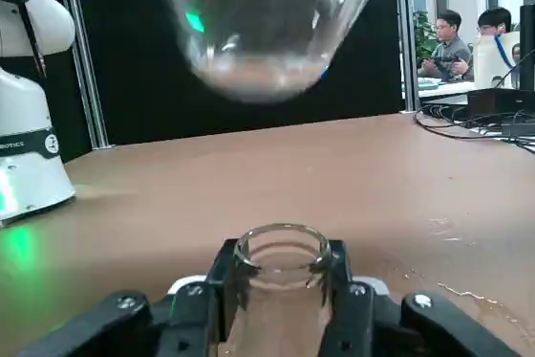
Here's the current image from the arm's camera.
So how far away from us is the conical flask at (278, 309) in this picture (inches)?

4.9 in

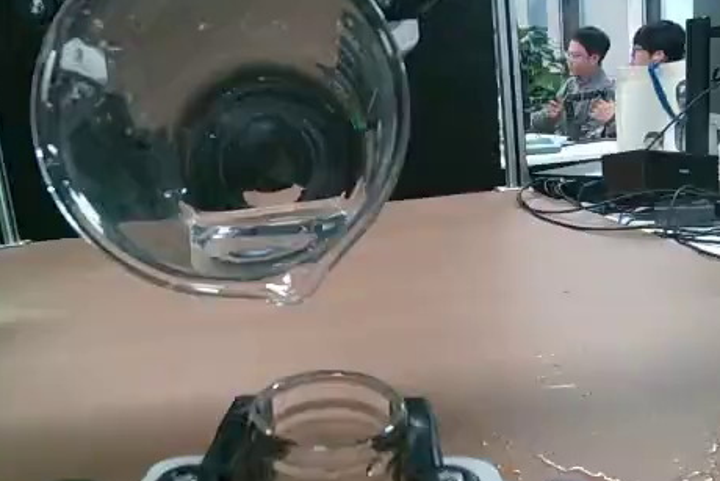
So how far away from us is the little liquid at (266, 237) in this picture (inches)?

8.0 in

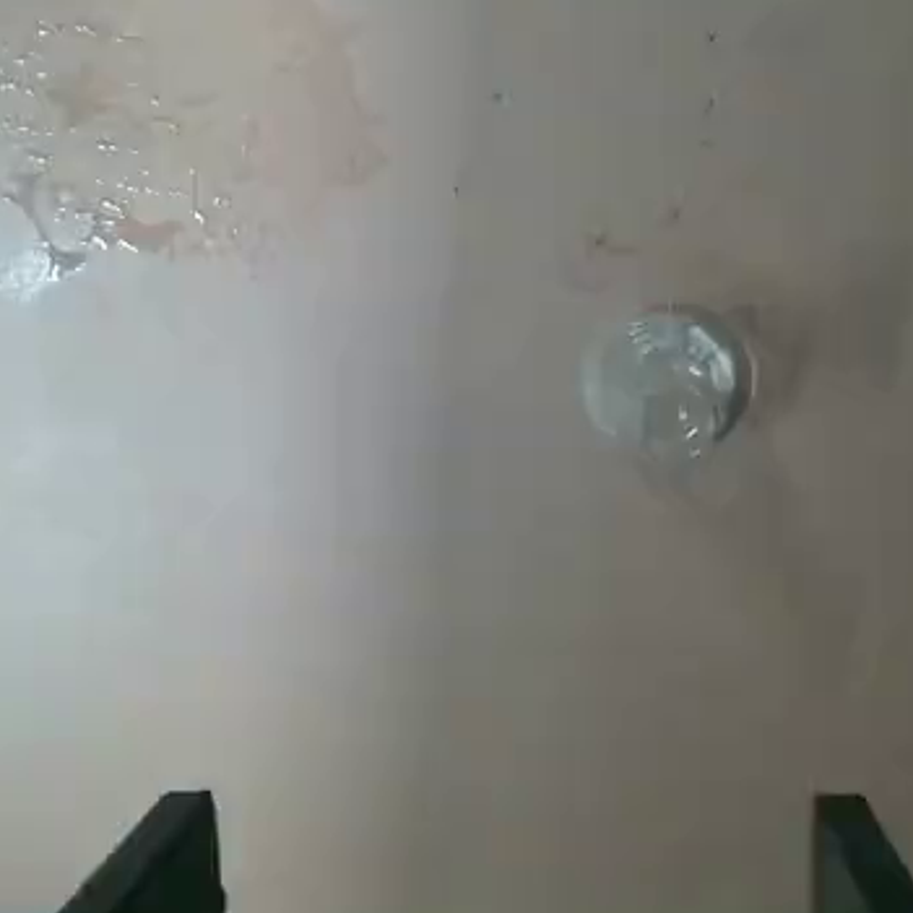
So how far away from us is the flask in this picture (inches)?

23.1 in

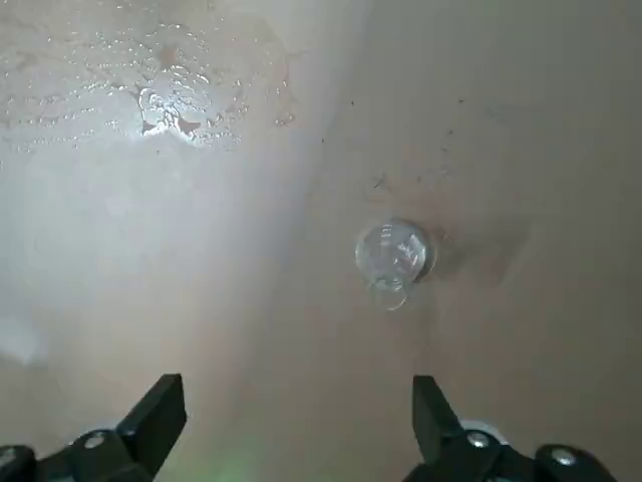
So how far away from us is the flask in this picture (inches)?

19.2 in

